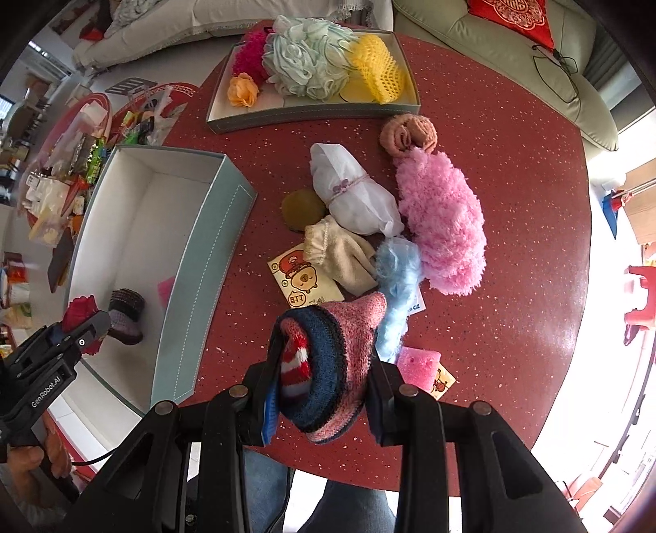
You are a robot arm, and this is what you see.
Is the distance from the camera to the spot at x=392, y=225 greater than the distance to the spot at x=309, y=110? no
Relative to the camera, is the spot at x=404, y=376 farther off than the spot at x=265, y=167? no
How much distance lies between the spot at x=319, y=126 and the spot at x=423, y=176, point to point? 0.169 m
checking depth order, the spot at x=423, y=176 or the spot at x=319, y=126 nearer the camera? the spot at x=423, y=176
0.15 m: is the spot at x=493, y=347 farther than that from the camera? yes
Kindly provide the distance between the spot at x=265, y=167 and the spot at x=404, y=376. 0.296 m
